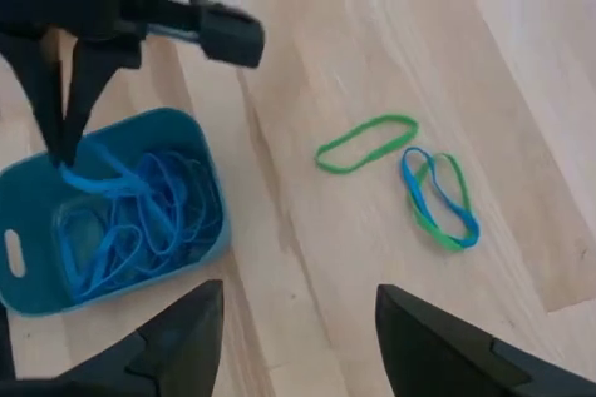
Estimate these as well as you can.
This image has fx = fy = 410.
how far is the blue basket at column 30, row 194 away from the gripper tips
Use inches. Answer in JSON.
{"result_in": 9.9}

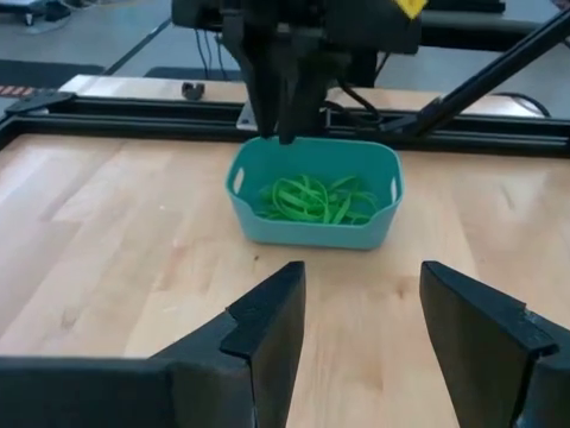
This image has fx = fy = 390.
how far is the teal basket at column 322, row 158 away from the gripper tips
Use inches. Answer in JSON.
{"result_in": 11.8}

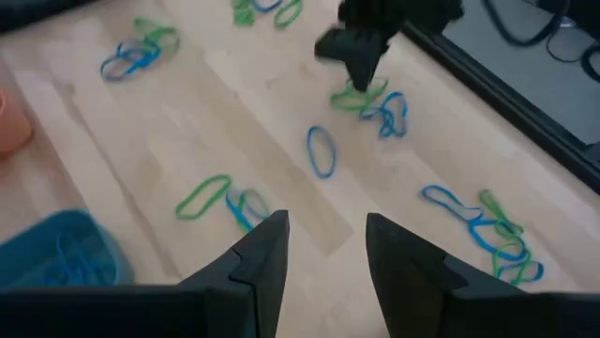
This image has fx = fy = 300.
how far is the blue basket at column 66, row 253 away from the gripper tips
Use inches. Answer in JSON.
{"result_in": 13.8}

